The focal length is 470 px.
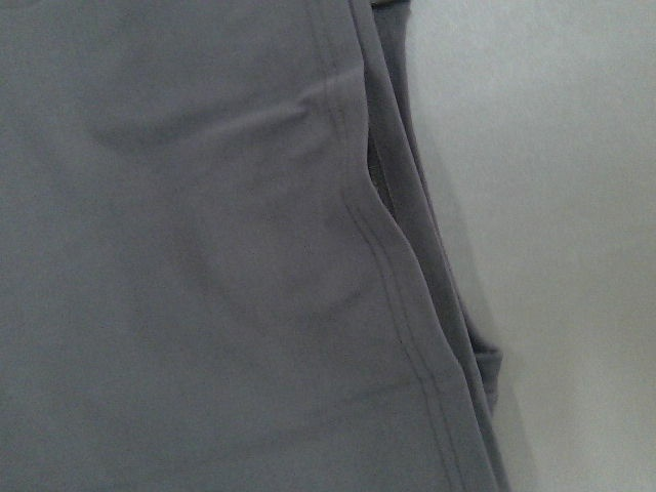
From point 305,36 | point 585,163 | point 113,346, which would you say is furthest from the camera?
point 113,346

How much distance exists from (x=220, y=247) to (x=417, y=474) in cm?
13.8

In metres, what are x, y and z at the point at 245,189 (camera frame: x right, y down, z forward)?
(-0.041, -0.027, 0.230)

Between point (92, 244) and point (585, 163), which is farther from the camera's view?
point (92, 244)

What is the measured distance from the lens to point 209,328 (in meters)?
0.235

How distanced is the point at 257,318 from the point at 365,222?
7.0cm

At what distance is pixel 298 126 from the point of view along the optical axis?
22.0cm

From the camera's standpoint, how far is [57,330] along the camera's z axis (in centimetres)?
25.0

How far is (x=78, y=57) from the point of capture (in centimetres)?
25.4

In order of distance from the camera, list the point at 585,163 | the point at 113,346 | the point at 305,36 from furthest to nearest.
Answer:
the point at 113,346, the point at 305,36, the point at 585,163

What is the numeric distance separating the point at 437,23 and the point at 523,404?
170mm

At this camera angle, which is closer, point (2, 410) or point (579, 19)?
point (579, 19)

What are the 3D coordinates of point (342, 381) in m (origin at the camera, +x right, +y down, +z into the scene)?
(0.006, 0.064, 0.221)

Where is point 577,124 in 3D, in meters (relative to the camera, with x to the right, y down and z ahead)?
(0.103, -0.050, 0.197)

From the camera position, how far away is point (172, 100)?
0.235m

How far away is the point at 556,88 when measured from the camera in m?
0.199

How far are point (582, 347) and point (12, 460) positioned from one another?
11.35 inches

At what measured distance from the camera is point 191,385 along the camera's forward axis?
0.235 meters

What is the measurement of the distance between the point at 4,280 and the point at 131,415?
0.343 ft

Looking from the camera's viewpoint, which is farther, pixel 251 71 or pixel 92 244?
pixel 92 244

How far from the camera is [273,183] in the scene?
0.227 m

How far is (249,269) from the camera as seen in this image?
0.229 m

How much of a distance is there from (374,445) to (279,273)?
0.295 ft
